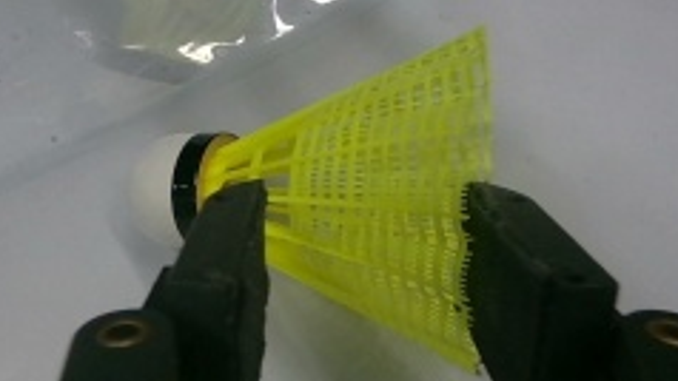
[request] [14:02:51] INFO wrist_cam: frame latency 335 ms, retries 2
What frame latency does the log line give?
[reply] 335 ms
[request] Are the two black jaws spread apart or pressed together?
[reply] The jaws are spread apart.
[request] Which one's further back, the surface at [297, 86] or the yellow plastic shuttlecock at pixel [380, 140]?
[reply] The surface at [297, 86]
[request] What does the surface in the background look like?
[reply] It is a plain, pale grey or whitish surface.
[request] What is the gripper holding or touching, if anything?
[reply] Its jaws are around the skirt of a yellow shuttlecock, though it isn't clear how firmly they hold it.
